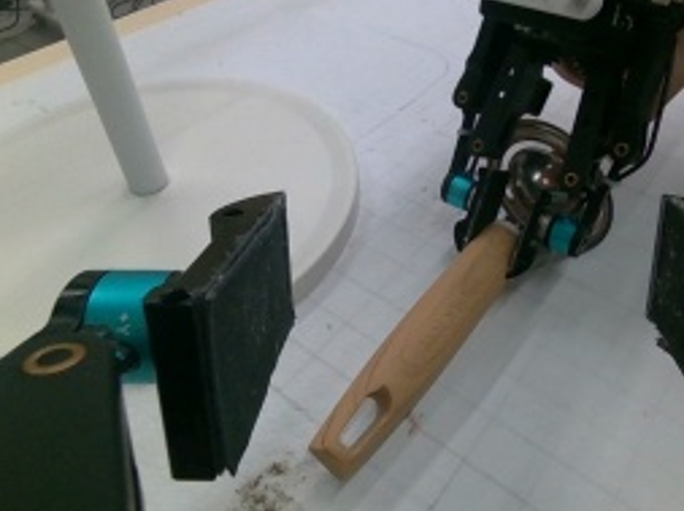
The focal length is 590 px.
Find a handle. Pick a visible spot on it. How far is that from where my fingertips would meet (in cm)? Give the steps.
Where the fingertips would meet: pixel (468, 237), depth ≈ 11.2 cm
Handle: pixel (423, 339), depth ≈ 20.8 cm
Forward = object depth - fingertip depth = 20.8 - 11.2 = 9.6 cm
Right of the fingertips ≈ -0.7 cm
Down from the fingertips ≈ 4.2 cm
Straight-line distance = √(forward² + right² + down²) = √(9.6² + (-0.7)² + 4.2²) = 10.5 cm
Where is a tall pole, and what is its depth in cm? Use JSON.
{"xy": [90, 55], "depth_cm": 23.7}
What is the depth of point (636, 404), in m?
0.217
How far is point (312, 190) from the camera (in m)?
0.290
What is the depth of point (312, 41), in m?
0.433
